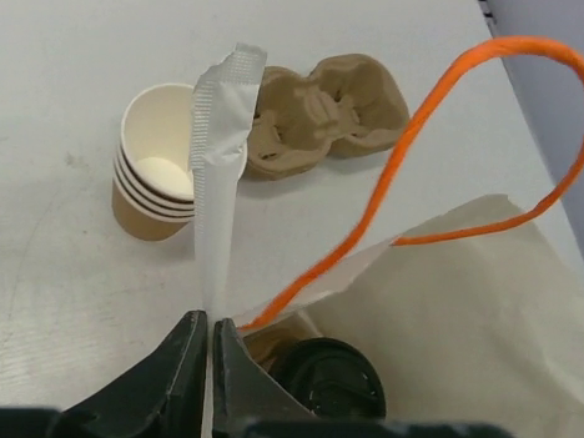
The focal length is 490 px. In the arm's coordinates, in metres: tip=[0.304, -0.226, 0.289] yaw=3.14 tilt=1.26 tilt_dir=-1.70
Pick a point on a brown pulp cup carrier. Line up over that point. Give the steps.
Brown pulp cup carrier: at (296, 120)
Spot straight below the gripper: (99, 399)
Error right in the image ~ 0.162 m
Error up in the image ~ 0.275 m
Image right, in the arm's axes = (cos(yaw), sin(yaw)) = (cos(3.14), sin(3.14)) = (-1.000, 0.002)
Image up, in the arm's axes = (-sin(yaw), cos(yaw)) = (-0.002, -1.000)
Move = error right * image right + error up * image up = 0.162 * (-1.000, 0.002) + 0.275 * (-0.002, -1.000) = (-0.163, -0.275) m
New position = tip + move = (0.304, -0.226) + (-0.163, -0.275) = (0.141, -0.501) m
Length of the move = sqrt((-0.163)**2 + (-0.275)**2) = 0.320 m
Lined up before moving (within 0.02 m)? 0.320 >= 0.02, so no
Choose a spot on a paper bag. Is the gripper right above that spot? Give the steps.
Paper bag: at (479, 327)
Spot straight below the gripper: (99, 399)
Error right in the image ~ 0.170 m
Error up in the image ~ 0.026 m
Image right, in the arm's axes = (cos(yaw), sin(yaw)) = (cos(3.14), sin(3.14)) = (-1.000, 0.002)
Image up, in the arm's axes = (-sin(yaw), cos(yaw)) = (-0.002, -1.000)
Move = error right * image right + error up * image up = 0.170 * (-1.000, 0.002) + 0.026 * (-0.002, -1.000) = (-0.170, -0.026) m
New position = tip + move = (0.304, -0.226) + (-0.170, -0.026) = (0.134, -0.252) m
Length of the move = sqrt((-0.170)**2 + (-0.026)**2) = 0.172 m
Lined up (within 0.02 m)? 0.172 >= 0.02, so no
